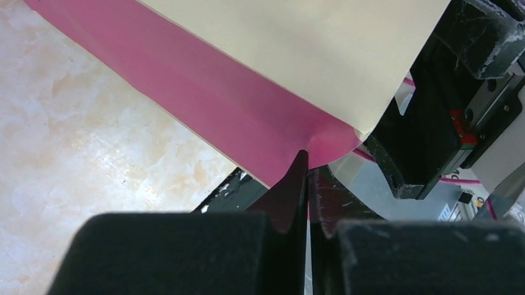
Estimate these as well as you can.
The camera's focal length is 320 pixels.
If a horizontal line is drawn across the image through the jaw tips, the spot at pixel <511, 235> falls below it.
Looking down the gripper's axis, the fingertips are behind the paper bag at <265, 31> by 0.5 in.
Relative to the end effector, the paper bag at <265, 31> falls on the left.
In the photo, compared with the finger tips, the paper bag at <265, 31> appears higher.
